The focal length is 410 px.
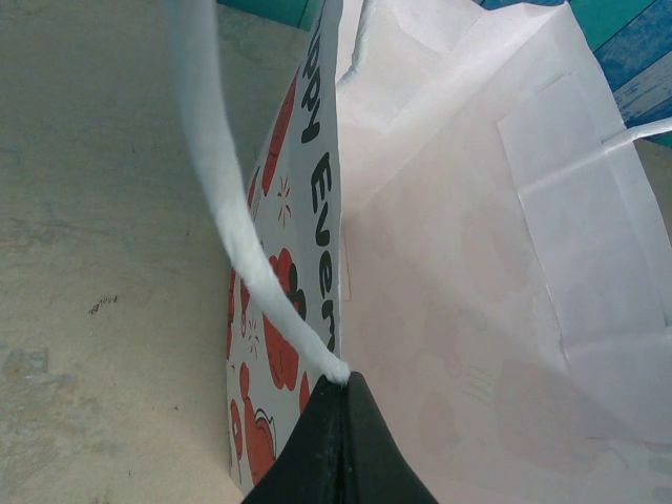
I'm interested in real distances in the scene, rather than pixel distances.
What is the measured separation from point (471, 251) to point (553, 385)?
86mm

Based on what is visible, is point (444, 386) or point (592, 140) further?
point (444, 386)

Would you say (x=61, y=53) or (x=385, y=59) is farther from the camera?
(x=61, y=53)

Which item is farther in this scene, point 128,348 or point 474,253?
point 128,348

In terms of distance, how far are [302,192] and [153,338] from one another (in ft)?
0.790

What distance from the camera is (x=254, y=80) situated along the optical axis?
425 millimetres

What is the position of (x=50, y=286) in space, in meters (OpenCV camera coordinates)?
(-0.210, 0.025, 0.297)

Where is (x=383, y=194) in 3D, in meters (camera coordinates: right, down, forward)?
(0.035, -0.044, 0.311)

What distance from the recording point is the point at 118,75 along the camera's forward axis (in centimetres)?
36.9

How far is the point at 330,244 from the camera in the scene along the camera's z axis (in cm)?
10.6

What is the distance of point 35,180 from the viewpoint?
31.5 centimetres

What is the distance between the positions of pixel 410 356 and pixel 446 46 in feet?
0.616

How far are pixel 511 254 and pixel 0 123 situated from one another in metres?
0.385

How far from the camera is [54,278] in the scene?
11.78 inches

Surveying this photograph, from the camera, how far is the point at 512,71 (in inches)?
8.01

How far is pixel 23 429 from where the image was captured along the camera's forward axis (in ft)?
0.871

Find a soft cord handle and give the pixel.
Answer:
(226,210)

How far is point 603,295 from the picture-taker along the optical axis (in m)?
0.163
